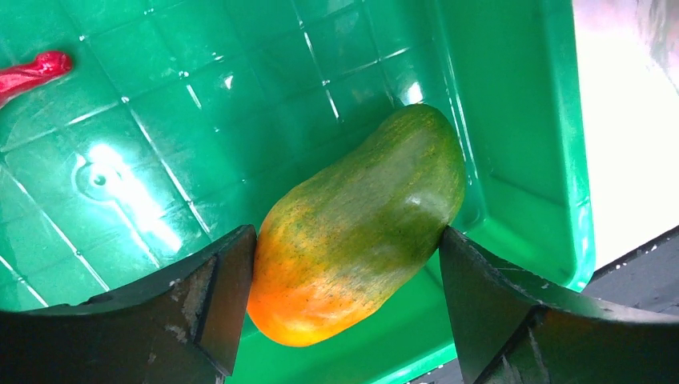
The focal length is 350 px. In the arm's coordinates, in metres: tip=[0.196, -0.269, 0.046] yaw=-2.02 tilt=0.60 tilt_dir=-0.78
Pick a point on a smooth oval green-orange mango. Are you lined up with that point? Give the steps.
Smooth oval green-orange mango: pixel (352, 228)
Spot straight below the gripper: (345, 236)
Gap right in the picture ≈ -0.002 m
Gap up in the picture ≈ 0.014 m
Picture right, in the arm's axes = (cos(yaw), sin(yaw)) = (cos(-2.02), sin(-2.02)) = (-0.434, -0.901)
Picture up, in the arm's axes = (-sin(yaw), cos(yaw)) = (0.901, -0.434)
Move = gap right × picture right + gap up × picture up = -0.002 × (-0.434, -0.901) + 0.014 × (0.901, -0.434) = (0.013, -0.004) m
Target = tip + move = (0.196, -0.269) + (0.013, -0.004) = (0.209, -0.273) m
Length of the move = √(0.013² + (-0.004)²) = 0.014 m
Lined up (within 0.02 m)? 0.014 < 0.02, so yes
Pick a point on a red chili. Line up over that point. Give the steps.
Red chili: pixel (24, 76)
Spot straight below the gripper: (345, 236)
Gap right in the picture ≈ -0.116 m
Gap up in the picture ≈ 0.065 m
Picture right, in the arm's axes = (cos(yaw), sin(yaw)) = (cos(-2.02), sin(-2.02)) = (-0.434, -0.901)
Picture up, in the arm's axes = (-sin(yaw), cos(yaw)) = (0.901, -0.434)
Move = gap right × picture right + gap up × picture up = -0.116 × (-0.434, -0.901) + 0.065 × (0.901, -0.434) = (0.109, 0.076) m
Target = tip + move = (0.196, -0.269) + (0.109, 0.076) = (0.305, -0.193) m
Length of the move = √(0.109² + 0.076²) = 0.133 m
Already lined up (within 0.02 m)? 0.133 ≥ 0.02, so no
